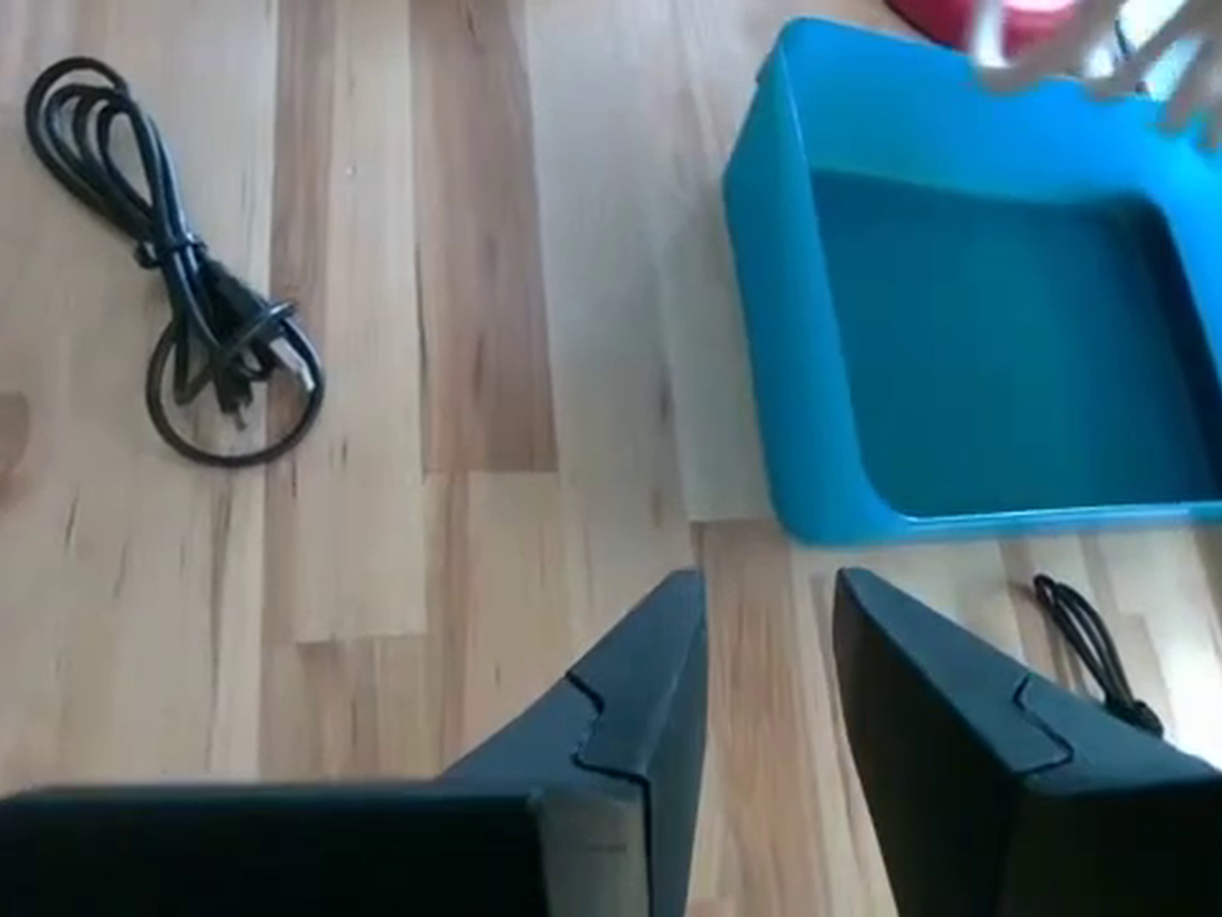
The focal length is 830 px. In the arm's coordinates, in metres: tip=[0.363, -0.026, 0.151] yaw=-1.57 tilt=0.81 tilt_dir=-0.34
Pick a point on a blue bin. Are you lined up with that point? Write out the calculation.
Blue bin: pixel (1047, 357)
Spot straight below the gripper: (558, 712)
Offset right in the image ≈ 0.216 m
Offset up in the image ≈ 0.166 m
Image right, in the arm's axes = (cos(yaw), sin(yaw)) = (cos(-1.57), sin(-1.57)) = (0.001, -1.000)
Image up, in the arm's axes = (-sin(yaw), cos(yaw)) = (1.000, 0.001)
Move = offset right × image right + offset up × image up = 0.216 × (0.001, -1.000) + 0.166 × (1.000, 0.001) = (0.166, -0.216) m
Goal = tip + move = (0.363, -0.026) + (0.166, -0.216) = (0.529, -0.242) m
Length of the move = √(0.166² + (-0.216)²) = 0.272 m
Lined up (within 0.02 m)? 0.272 ≥ 0.02, so no
